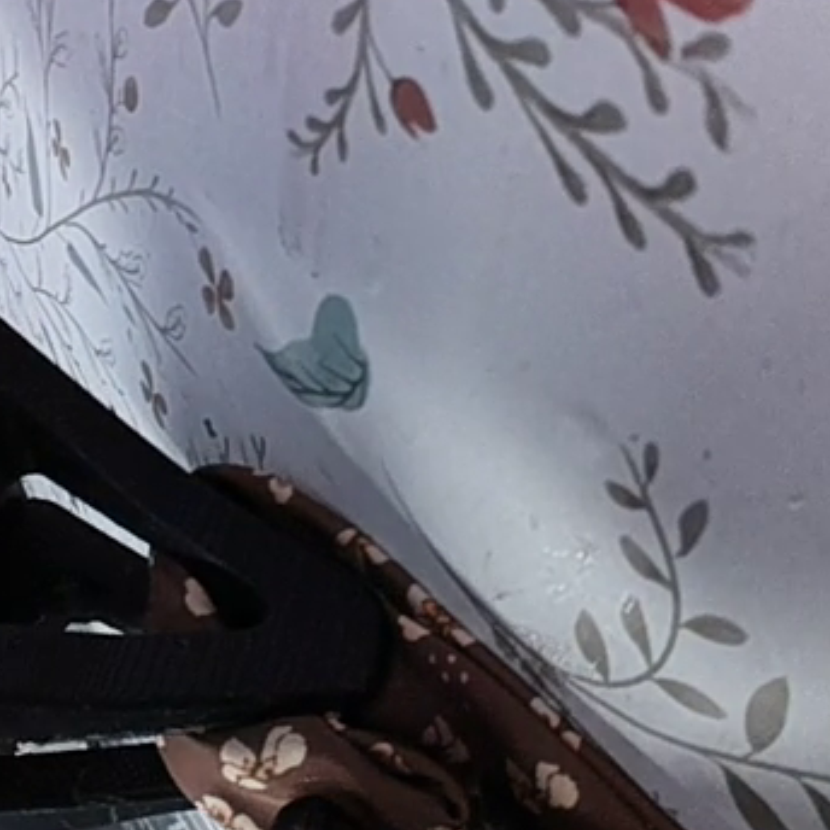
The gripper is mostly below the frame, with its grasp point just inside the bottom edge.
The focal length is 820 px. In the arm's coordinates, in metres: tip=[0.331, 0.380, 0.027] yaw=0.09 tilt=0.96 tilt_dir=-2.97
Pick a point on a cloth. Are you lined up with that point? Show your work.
Cloth: pixel (452, 722)
Where the gripper would land if lowered straight down: (478, 769)
Gap right in the picture ~ -0.002 m
Gap up in the picture ~ 0.012 m
Picture right, in the arm's axes = (cos(yaw), sin(yaw)) = (cos(0.09), sin(0.09)) = (0.996, 0.090)
Picture up, in the arm's axes = (-sin(yaw), cos(yaw)) = (-0.090, 0.996)
Move = gap right * picture right + gap up * picture up = -0.002 * (0.996, 0.090) + 0.012 * (-0.090, 0.996) = (-0.003, 0.012) m
New position = tip + move = (0.331, 0.380) + (-0.003, 0.012) = (0.328, 0.392) m
Distance to move = sqrt((-0.003)**2 + 0.012**2) = 0.012 m
Lined up (within 0.02 m)? 0.012 < 0.02, so yes
